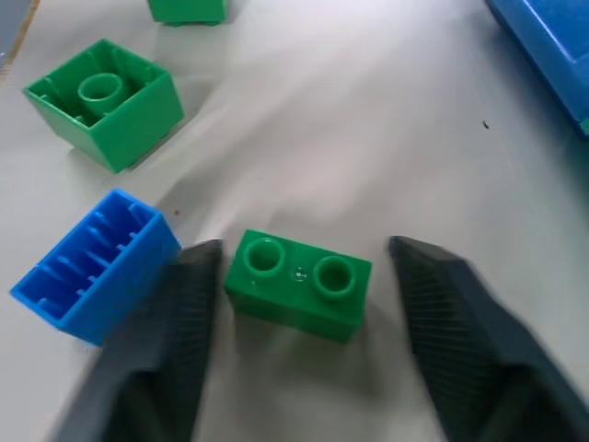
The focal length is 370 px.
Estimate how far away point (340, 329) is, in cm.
8.5
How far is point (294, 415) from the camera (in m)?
0.087
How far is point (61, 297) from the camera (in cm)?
8.4
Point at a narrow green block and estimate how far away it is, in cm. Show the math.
Position in the image: (298, 284)
Opposite edges: (229, 268), (365, 304)
Apparent size = √((365 − 229)² + (304 − 268)²) = 141 px
Actual size ≈ 3.3 cm
Distance = focal length × actual size ÷ apparent size = 370 × 3.3 ÷ 141 = 8.7 cm
